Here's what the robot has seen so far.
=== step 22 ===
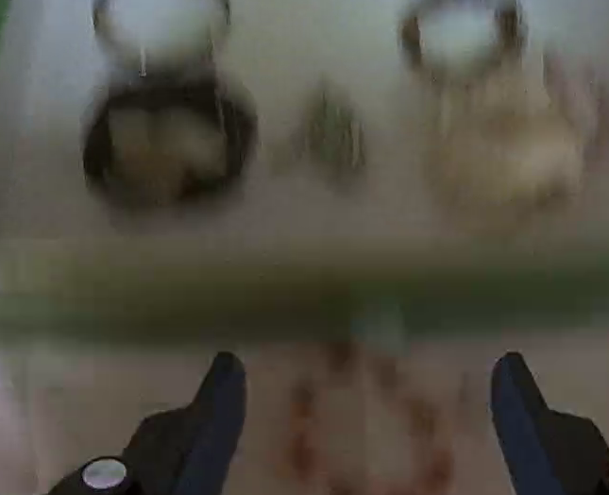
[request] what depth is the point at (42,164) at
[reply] 208 millimeters
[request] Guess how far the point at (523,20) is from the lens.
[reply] 269 millimeters
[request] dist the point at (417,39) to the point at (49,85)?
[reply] 166 millimeters
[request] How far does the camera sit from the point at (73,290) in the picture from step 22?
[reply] 146 millimeters
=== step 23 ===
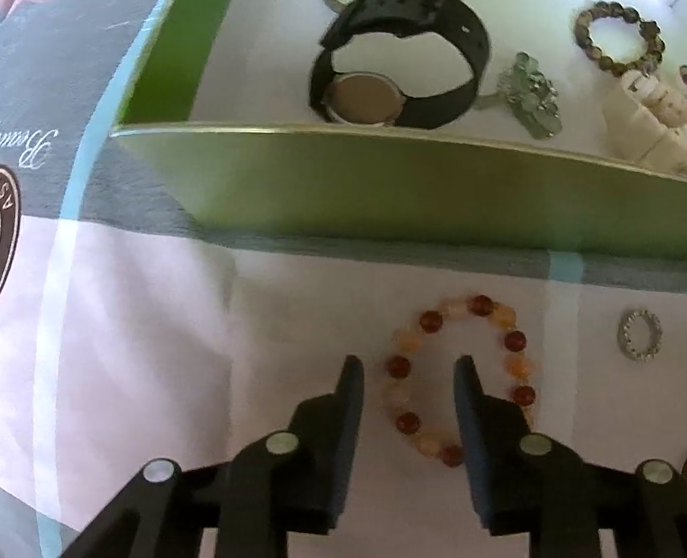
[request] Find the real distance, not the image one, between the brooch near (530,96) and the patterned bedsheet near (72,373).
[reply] 226 millimeters
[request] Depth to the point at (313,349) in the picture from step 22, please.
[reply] 200 millimeters
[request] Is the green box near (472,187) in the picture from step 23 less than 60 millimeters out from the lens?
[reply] No
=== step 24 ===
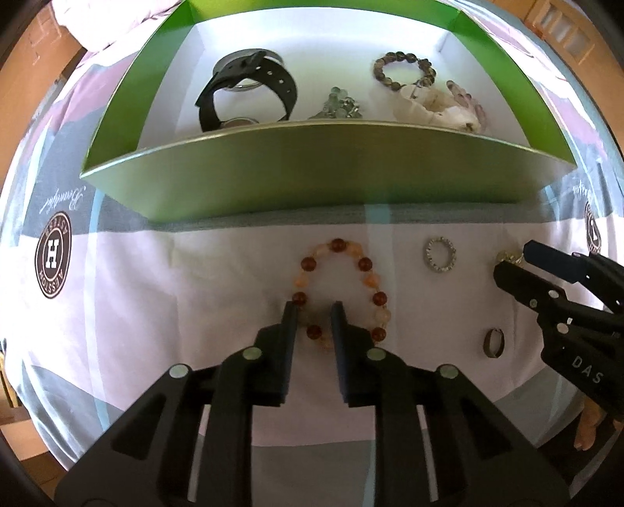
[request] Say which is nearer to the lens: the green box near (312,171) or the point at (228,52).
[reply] The green box near (312,171)
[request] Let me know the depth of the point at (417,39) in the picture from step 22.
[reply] 253 millimeters
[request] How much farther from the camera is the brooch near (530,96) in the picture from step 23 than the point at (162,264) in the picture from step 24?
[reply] 22 millimeters
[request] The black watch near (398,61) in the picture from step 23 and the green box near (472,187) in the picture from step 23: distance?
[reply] 101 millimeters
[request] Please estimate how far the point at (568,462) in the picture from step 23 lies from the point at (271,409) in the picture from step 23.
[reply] 100 millimeters
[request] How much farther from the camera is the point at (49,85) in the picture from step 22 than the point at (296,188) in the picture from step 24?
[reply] 110 millimeters
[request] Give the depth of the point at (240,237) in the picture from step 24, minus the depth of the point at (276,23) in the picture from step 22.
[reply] -114 millimeters
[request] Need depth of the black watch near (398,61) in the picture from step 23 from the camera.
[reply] 164 millimeters
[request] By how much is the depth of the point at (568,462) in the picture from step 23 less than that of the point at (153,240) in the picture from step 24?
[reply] 65 millimeters
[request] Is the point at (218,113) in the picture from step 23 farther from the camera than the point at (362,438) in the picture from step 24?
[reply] Yes
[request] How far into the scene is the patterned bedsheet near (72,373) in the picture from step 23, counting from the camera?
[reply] 140 millimeters
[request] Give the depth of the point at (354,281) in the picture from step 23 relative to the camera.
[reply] 145 millimeters
